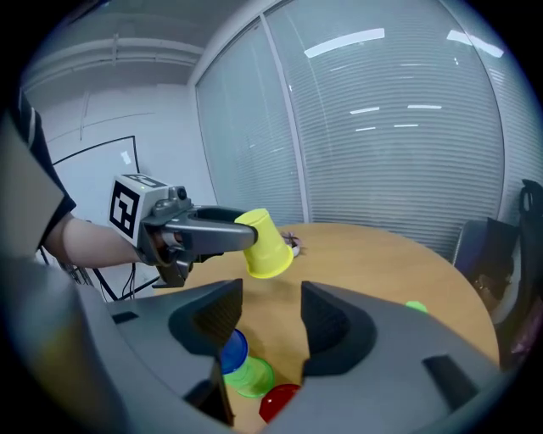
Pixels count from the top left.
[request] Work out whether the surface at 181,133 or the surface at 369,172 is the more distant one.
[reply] surface at 181,133
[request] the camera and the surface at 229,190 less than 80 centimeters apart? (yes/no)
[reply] no
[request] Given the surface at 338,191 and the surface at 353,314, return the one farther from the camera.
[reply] surface at 338,191
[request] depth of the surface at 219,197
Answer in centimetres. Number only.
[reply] 133.8
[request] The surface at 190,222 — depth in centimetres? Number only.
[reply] 12.2
